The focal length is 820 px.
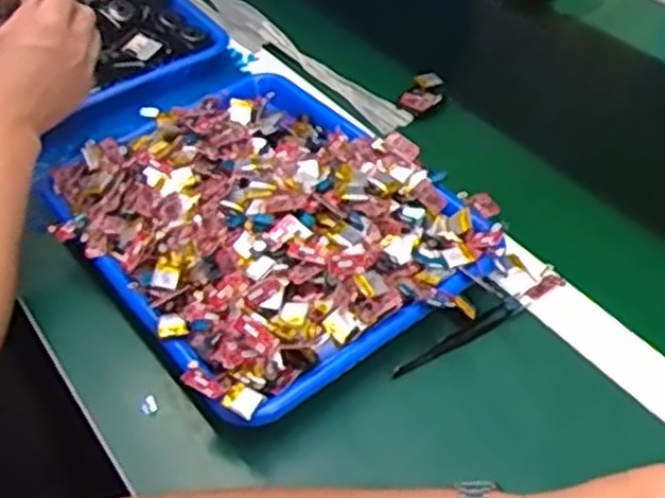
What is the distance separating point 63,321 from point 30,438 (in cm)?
20.9

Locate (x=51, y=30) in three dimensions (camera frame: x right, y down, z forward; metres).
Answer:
(-0.209, -0.163, 0.619)

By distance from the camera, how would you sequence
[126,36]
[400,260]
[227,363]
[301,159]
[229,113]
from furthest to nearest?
[126,36], [229,113], [301,159], [400,260], [227,363]

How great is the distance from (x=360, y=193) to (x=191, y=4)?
0.421 m

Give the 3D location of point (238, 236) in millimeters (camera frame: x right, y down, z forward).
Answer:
(-66, -8, 575)

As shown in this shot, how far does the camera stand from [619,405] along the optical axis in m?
0.566

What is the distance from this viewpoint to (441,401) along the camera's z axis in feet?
1.859

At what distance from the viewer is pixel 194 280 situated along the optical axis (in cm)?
57.3

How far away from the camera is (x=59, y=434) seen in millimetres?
779

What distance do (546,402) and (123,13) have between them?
58.2 cm

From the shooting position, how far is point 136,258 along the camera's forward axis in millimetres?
601

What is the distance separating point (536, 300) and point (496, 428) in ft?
0.322

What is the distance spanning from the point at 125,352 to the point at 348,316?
6.69 inches

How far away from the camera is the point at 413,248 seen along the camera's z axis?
599 millimetres

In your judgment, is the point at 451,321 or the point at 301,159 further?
the point at 301,159

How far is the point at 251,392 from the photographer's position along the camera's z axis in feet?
1.704

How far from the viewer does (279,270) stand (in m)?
0.556

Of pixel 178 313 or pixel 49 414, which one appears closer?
pixel 178 313

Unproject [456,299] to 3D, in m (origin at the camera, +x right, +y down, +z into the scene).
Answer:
(0.086, 0.035, 0.566)

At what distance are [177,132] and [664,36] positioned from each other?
579mm

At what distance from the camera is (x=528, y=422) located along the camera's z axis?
56.8cm

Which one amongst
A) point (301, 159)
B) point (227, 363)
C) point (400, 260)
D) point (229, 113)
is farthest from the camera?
point (229, 113)

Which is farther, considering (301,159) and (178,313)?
(301,159)
